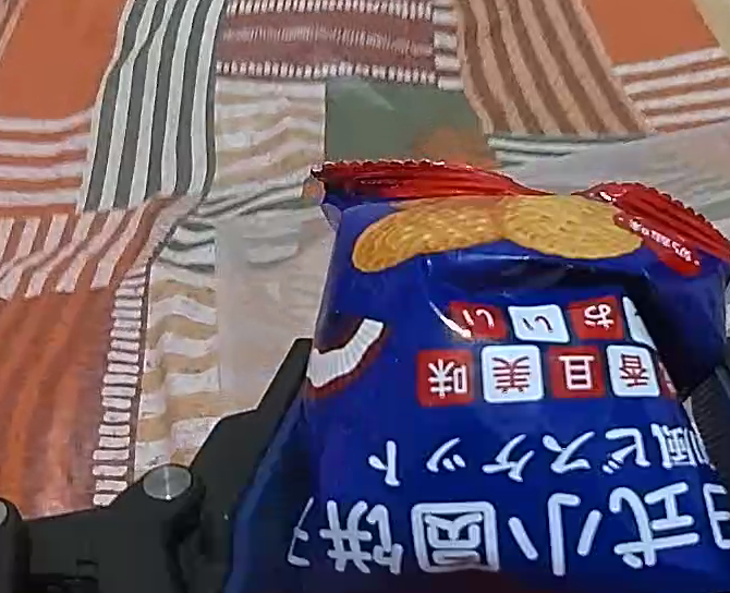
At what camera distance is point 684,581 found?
6.8cm

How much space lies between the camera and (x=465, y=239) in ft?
0.33

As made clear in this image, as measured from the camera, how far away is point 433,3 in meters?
0.55

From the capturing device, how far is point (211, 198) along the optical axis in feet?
1.42

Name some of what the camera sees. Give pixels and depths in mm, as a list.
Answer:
- patchwork quilt (193, 150): 464 mm

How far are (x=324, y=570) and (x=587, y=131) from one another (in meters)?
0.42

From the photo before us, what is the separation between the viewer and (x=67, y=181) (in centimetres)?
46.7

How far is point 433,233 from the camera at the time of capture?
0.337 ft

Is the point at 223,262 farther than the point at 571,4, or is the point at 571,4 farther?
the point at 571,4

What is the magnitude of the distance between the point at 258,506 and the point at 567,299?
0.05m

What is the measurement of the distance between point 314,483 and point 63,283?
1.056ft

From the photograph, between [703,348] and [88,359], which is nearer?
[703,348]

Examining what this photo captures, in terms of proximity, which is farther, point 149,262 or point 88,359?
point 149,262

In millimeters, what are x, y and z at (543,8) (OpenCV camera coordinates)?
(154, -257, 543)

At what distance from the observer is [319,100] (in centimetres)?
47.6

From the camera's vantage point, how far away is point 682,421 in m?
0.08

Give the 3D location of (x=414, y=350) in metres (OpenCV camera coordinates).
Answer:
(0.006, 0.007, 0.090)

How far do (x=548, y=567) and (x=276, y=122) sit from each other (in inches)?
16.88
